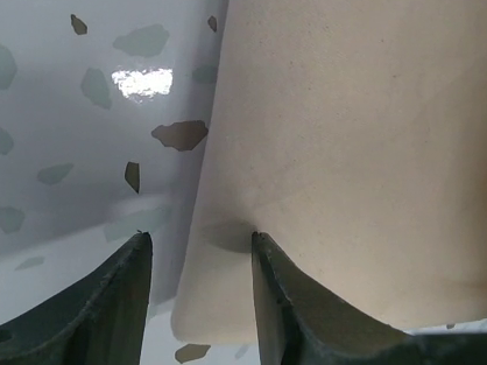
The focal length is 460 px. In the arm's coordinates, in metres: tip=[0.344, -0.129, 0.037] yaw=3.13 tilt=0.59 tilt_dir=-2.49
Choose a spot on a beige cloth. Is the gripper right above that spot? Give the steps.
Beige cloth: pixel (404, 83)
Where the gripper would land: (171, 199)
Error right in the image ≈ 0.100 m
Error up in the image ≈ 0.033 m
Image right, in the arm's axes = (cos(yaw), sin(yaw)) = (cos(3.13), sin(3.13)) = (-1.000, 0.012)
Image up, in the arm's axes = (-sin(yaw), cos(yaw)) = (-0.012, -1.000)
Move = error right · image right + error up · image up = 0.100 · (-1.000, 0.012) + 0.033 · (-0.012, -1.000) = (-0.100, -0.032) m
Goal = tip + move = (0.344, -0.129) + (-0.100, -0.032) = (0.244, -0.161) m
Length of the move = √((-0.100)² + (-0.032)²) = 0.105 m
Lined up (within 0.02 m)? 0.105 ≥ 0.02, so no
